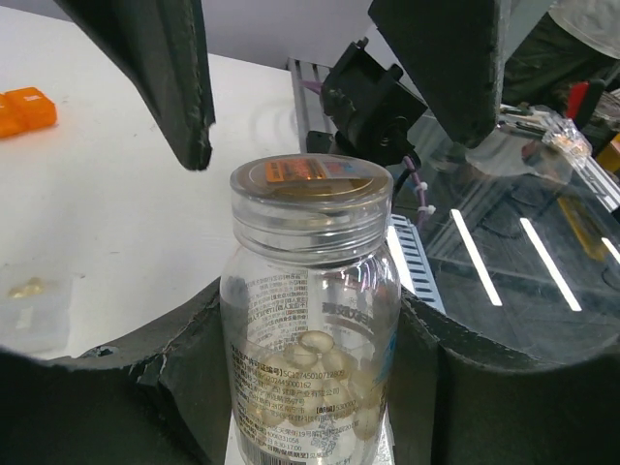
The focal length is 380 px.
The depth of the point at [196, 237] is 33 centimetres.
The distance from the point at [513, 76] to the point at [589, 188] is 117 centimetres.
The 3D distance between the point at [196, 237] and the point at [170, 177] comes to 8 centimetres.
